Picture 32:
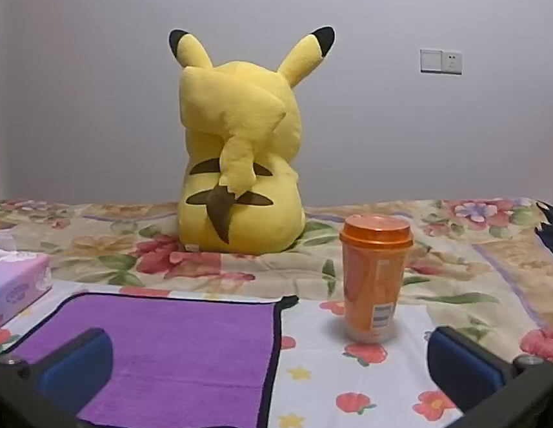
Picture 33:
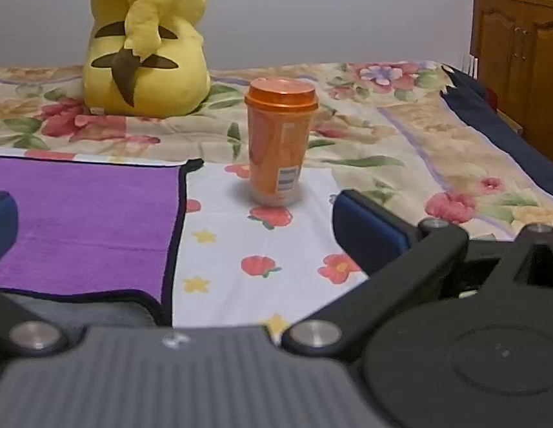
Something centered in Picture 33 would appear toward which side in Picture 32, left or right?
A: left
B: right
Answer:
B: right
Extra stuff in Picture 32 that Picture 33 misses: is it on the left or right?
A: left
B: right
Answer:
A: left
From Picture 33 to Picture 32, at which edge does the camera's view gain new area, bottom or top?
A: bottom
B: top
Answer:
B: top
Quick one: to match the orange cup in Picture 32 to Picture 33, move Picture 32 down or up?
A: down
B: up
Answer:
B: up
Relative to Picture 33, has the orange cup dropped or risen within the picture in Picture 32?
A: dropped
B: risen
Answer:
A: dropped
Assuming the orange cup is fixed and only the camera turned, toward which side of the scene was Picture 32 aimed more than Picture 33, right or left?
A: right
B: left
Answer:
B: left
